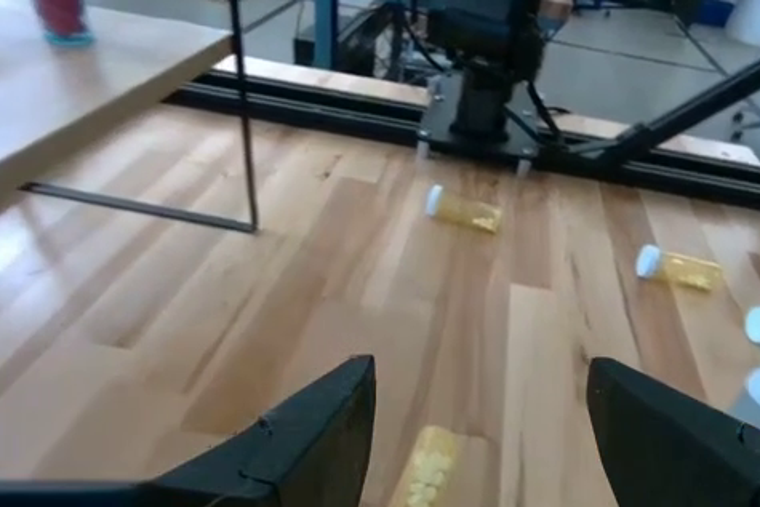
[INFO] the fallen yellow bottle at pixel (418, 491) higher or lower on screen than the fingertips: lower
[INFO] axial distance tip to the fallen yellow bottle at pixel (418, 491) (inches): 4.4
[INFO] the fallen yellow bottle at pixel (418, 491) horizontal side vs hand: left
